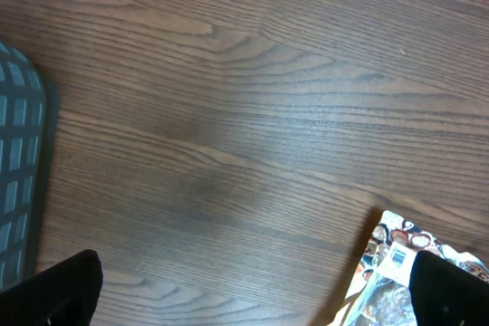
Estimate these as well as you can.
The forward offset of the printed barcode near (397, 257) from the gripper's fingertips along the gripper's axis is 0.183 m.
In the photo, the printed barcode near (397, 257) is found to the right of the gripper.
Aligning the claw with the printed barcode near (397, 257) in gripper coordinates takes 0.168 m right and 0.171 m down.
